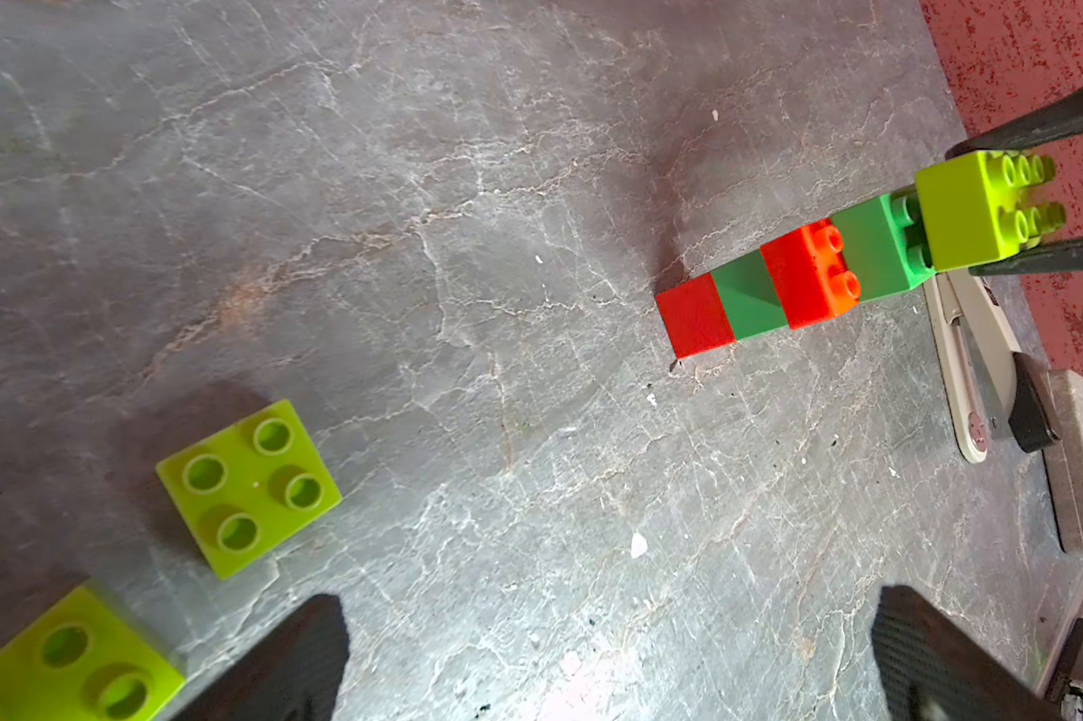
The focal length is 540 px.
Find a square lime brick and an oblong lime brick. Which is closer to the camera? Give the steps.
Square lime brick: at (250, 488), depth ~ 14.1 cm
Oblong lime brick: at (10, 707), depth ~ 10.9 cm
Compare the depths: 10.9 < 14.1
Answer: oblong lime brick
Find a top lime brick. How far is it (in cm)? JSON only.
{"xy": [970, 210], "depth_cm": 16.7}
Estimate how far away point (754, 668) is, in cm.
25.1
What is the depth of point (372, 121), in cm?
20.6
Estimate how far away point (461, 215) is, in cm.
21.9
